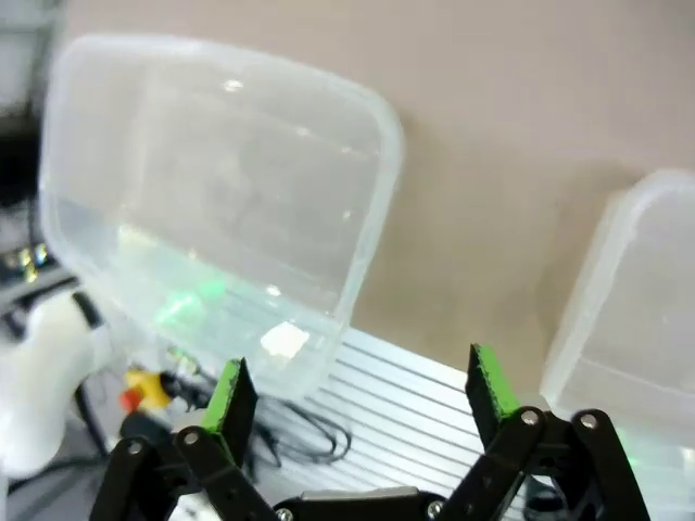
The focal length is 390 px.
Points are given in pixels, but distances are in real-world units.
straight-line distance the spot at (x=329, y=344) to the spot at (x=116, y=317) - 297 mm
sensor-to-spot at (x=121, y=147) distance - 377 mm
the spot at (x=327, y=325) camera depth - 344 mm
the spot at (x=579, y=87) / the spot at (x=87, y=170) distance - 522 mm
